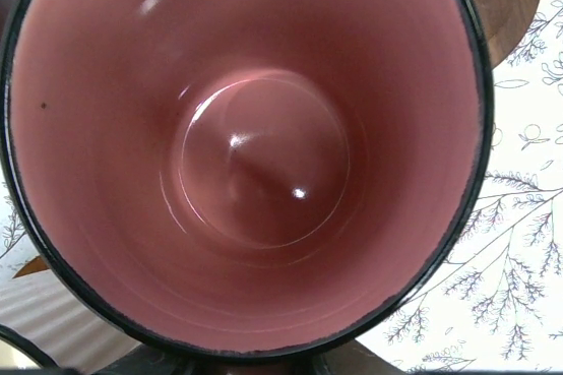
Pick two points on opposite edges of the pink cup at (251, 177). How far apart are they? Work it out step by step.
Physical size ≈ 8.5 cm
Edge pixels: (7, 177), (481, 177)
Apparent size = 481 - 7 = 474 px
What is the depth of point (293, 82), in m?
0.132
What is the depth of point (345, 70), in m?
0.114
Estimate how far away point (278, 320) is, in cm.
9.7
